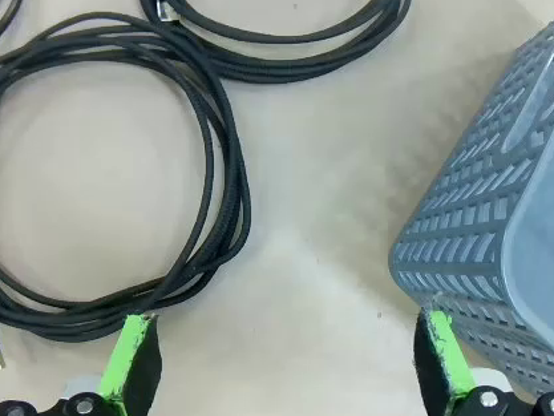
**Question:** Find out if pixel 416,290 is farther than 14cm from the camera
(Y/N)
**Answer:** Y.

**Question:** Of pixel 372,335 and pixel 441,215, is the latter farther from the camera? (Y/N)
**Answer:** N.

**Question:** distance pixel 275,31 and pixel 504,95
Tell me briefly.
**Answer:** Roughly 13.8cm.

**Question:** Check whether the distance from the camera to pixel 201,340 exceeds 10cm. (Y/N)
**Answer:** Y.

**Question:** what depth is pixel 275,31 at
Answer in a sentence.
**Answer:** It's roughly 26.7cm from the lens.

